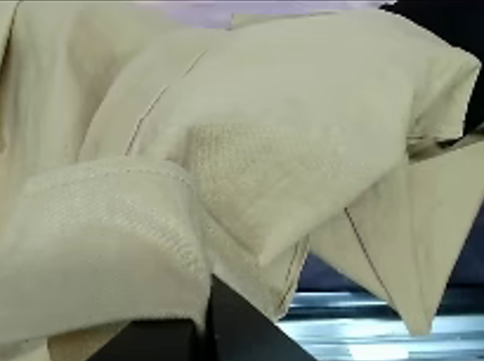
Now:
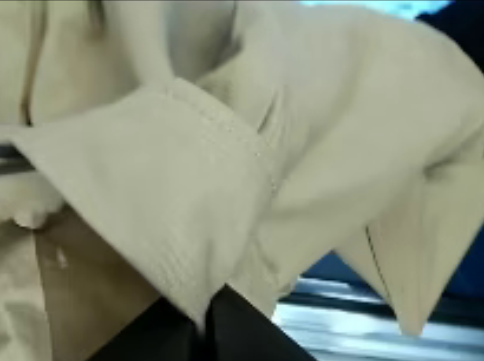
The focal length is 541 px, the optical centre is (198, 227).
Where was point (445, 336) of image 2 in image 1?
[455, 328]
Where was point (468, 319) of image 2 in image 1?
[478, 308]
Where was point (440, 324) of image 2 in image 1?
[449, 317]
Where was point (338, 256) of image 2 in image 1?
[331, 263]
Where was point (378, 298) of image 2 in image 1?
[380, 300]
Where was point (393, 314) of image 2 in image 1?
[397, 315]
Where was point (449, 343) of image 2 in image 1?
[462, 335]
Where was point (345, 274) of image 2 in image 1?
[342, 281]
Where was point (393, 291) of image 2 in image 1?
[394, 291]
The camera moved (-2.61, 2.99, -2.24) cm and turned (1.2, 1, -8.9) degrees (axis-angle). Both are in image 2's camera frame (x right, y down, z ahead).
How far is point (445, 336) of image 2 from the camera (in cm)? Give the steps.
Match in image 1: (455, 328)
Lens distortion: small
With the camera's turn undone = (455, 328) rotated by (-1.2, -1, 8.9) degrees = (425, 377)
Disparity in y = 377 - 336 = 41 px
Pixels from centre = 377 - 227 = 150 px
Depth = (focal length · move down - pixels from centre · move ahead) / disparity = (541 · 2.99 - 150 · (-2.24)) / 41 = (1617.59 - (-336)) / 41 = 1953.59 / 41 = 47.6 cm
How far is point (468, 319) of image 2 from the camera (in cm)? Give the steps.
Match in image 1: (478, 308)
Lens distortion: small
With the camera's turn undone = (478, 308) rotated by (-1.2, -1, 8.9) degrees = (451, 360)
Disparity in y = 360 - 319 = 41 px
Pixels from centre = 360 - 227 = 133 px
Depth = (focal length · move down - pixels from centre · move ahead) / disparity = (541 · 2.99 - 133 · (-2.24)) / 41 = (1617.59 - (-297.92)) / 41 = 1915.51 / 41 = 46.7 cm
